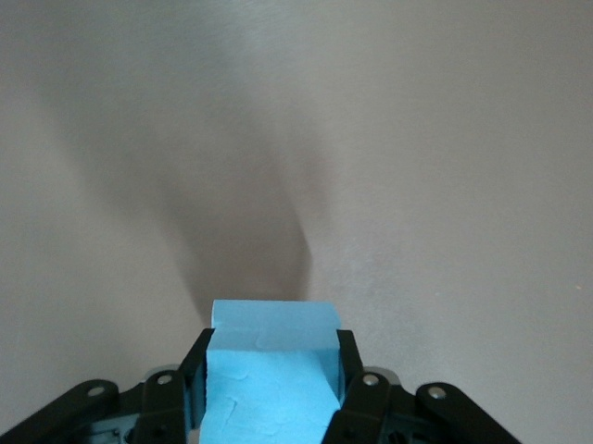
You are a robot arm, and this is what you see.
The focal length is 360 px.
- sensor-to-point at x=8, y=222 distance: 8 inches.
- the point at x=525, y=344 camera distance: 9 inches.
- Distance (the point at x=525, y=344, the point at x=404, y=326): 3 inches.
